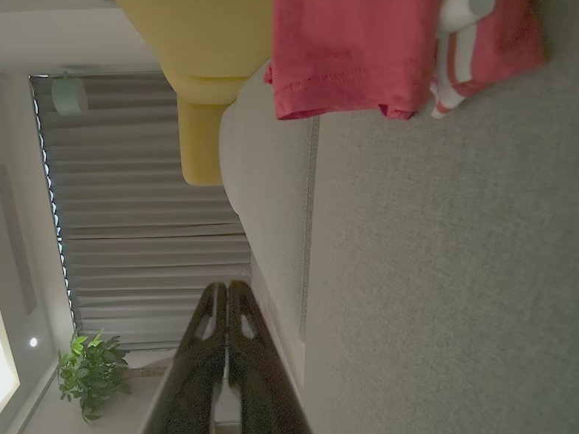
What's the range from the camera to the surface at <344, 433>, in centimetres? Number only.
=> 27.9
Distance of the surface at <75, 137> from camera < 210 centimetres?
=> no
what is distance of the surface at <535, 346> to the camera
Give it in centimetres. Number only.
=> 13.3
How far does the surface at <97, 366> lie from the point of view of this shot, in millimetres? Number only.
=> 2948
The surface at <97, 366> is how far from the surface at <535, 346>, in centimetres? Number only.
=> 358.8
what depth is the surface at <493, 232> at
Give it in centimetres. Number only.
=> 15.3
